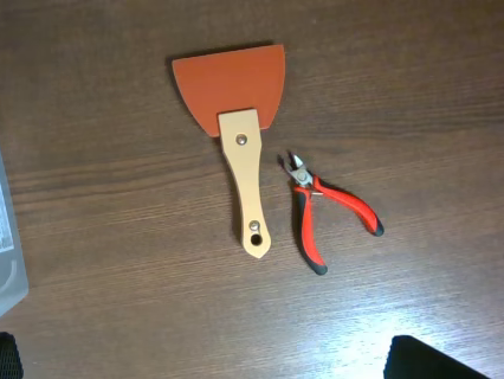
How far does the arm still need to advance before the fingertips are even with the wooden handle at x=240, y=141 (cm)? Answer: 26.2 cm
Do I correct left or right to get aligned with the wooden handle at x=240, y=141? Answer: right
